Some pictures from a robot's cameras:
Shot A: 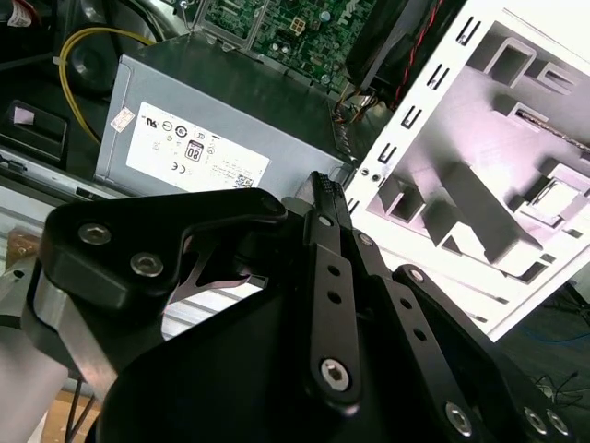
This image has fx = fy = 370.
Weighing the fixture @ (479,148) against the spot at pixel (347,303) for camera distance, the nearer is the spot at pixel (347,303).
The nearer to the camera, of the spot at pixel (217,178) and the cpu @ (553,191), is the spot at pixel (217,178).
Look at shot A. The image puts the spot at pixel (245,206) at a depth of 11.1 cm.
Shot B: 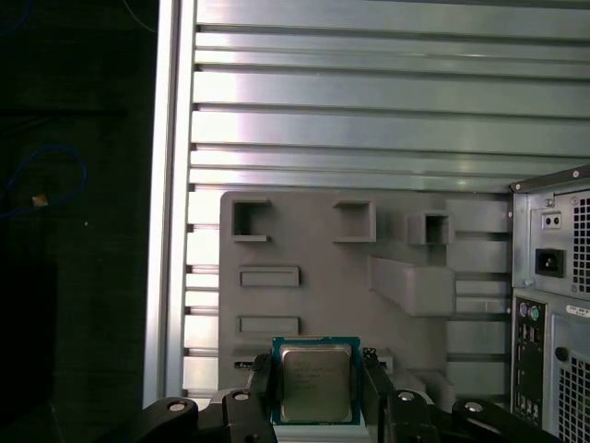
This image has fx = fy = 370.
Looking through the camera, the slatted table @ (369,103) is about 36.2 cm away.
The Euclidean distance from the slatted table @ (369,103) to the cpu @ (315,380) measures 29.0 cm.
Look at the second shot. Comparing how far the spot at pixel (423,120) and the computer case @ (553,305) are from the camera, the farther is the spot at pixel (423,120).
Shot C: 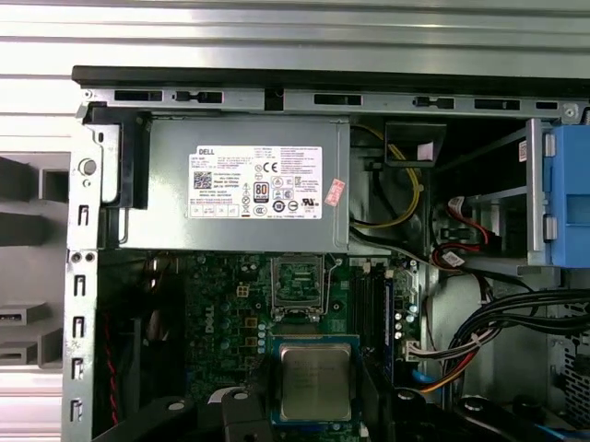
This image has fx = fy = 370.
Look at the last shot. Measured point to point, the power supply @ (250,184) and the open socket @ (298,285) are 16.3 cm apart.
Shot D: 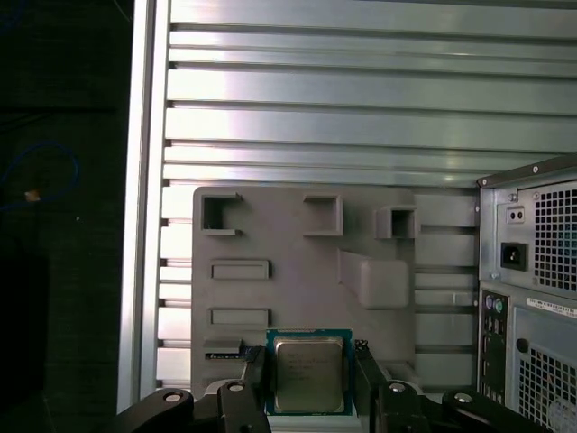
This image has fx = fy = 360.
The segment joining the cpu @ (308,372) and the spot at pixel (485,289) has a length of 25.9 cm.
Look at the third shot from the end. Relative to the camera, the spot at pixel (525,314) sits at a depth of 33.0 cm.
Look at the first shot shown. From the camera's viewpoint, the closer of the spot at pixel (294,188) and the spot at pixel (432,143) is the spot at pixel (294,188).
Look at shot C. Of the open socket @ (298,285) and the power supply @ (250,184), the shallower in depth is the power supply.
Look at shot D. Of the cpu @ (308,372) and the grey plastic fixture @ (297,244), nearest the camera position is the cpu.
